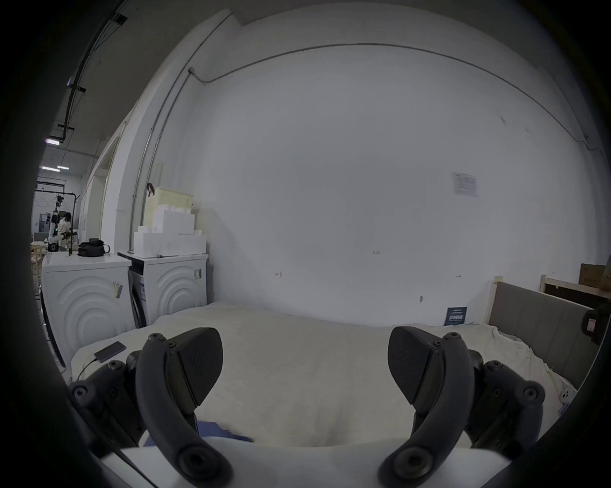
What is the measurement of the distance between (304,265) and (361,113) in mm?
1207

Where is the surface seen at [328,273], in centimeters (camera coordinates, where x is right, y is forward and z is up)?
(14.3, 115.2, -18.8)

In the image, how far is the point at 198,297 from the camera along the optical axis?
1181 mm

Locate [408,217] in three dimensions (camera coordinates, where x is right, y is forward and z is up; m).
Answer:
(0.646, 1.018, 0.172)

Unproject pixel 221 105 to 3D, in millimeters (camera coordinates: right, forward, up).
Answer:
(-955, 1471, 1569)

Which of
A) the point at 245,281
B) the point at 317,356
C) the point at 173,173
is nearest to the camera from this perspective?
the point at 317,356

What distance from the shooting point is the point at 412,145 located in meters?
0.993

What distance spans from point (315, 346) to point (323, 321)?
1.057 ft

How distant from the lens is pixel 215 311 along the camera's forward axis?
1.021 meters

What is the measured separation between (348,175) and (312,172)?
0.842 ft

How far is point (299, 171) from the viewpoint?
1.214 m

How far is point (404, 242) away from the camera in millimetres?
1024

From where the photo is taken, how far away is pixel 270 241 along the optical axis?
1267mm

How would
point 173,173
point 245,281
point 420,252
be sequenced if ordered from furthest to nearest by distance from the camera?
point 173,173 > point 245,281 > point 420,252

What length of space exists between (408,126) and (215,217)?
170.8 centimetres

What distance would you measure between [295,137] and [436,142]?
1060 millimetres

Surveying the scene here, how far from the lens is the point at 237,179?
1.360 meters

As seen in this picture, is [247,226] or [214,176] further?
[214,176]

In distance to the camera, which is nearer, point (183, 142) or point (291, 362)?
point (291, 362)

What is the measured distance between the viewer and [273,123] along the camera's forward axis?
1.280 metres

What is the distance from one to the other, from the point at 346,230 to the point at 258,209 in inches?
25.88

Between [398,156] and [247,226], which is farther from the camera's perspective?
[247,226]

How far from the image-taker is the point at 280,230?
124.8cm
